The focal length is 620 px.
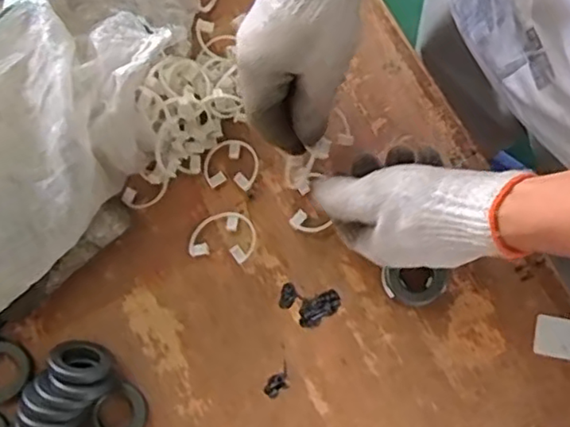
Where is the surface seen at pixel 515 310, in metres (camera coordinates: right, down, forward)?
(0.179, 0.076, 0.476)

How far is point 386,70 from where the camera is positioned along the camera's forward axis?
1.725ft

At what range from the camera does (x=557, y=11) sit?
38.2 cm

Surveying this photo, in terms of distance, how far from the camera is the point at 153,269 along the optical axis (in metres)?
0.50

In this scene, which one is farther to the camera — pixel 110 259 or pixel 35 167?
pixel 110 259

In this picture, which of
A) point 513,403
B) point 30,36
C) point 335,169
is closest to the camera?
point 30,36

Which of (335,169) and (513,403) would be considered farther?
(335,169)

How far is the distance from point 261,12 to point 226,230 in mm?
175

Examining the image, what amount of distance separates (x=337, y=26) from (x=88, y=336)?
0.967ft

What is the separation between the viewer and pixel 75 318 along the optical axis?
19.29 inches

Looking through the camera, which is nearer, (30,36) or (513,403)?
(30,36)

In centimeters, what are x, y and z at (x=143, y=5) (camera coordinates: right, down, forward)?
(-11.0, -16.1, 49.2)

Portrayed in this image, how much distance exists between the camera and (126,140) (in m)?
0.44

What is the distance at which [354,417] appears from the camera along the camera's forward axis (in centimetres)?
46.3

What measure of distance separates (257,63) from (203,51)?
13.4 cm

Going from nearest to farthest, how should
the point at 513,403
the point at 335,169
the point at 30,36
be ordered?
the point at 30,36
the point at 513,403
the point at 335,169

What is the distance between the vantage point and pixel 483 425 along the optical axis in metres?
0.46

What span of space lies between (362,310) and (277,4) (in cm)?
23.3

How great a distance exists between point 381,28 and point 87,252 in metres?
0.30

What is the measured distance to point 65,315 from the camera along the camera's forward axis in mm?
491

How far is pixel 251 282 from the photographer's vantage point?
0.49 meters

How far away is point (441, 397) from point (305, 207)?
0.18 meters

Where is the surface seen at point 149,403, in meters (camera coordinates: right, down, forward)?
(-0.100, 0.142, 0.471)
